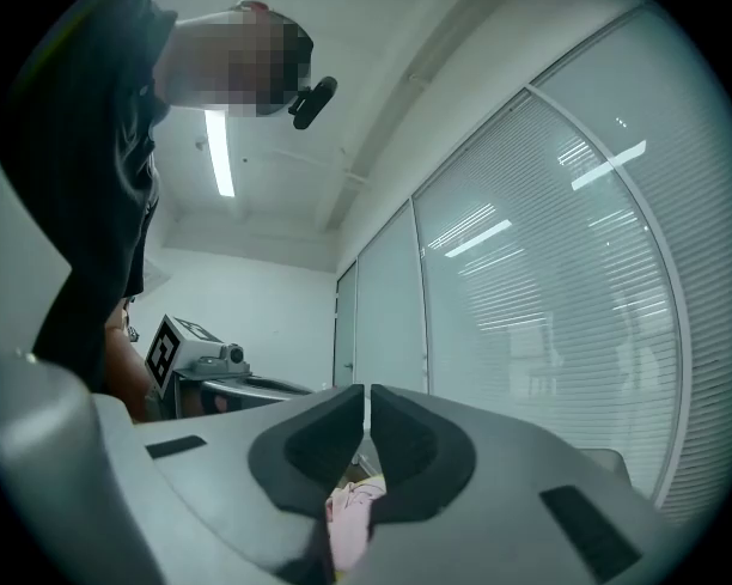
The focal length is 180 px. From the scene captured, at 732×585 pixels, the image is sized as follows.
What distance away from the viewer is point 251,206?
2.628 metres

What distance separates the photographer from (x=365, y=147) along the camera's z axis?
1.939 meters

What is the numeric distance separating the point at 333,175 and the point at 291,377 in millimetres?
2925

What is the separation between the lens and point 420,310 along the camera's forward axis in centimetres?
110.3

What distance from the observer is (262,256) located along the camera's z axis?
2.743 meters

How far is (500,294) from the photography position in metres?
0.664

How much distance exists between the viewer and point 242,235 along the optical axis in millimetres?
2684

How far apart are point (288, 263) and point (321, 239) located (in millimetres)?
750

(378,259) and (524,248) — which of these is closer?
(524,248)

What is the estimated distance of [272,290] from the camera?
2.684 metres

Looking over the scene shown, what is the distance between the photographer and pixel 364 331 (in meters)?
1.818

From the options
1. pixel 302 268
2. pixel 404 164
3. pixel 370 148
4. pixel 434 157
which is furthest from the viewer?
pixel 302 268

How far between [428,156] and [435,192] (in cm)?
35.8

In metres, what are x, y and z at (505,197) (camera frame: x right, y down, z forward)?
(0.634, -0.433, 0.655)

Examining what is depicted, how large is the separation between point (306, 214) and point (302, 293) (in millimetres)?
1415

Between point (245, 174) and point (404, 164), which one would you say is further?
point (245, 174)

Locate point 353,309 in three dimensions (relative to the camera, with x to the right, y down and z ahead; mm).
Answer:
(-154, 206, 2210)

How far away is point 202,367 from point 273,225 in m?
3.415

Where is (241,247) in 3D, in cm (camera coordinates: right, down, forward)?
(-208.4, -76.7, 263.7)

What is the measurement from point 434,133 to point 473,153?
513mm

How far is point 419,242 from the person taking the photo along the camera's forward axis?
1.206 meters

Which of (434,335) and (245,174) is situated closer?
(434,335)

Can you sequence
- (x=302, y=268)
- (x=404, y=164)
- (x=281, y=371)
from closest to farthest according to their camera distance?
(x=404, y=164), (x=281, y=371), (x=302, y=268)
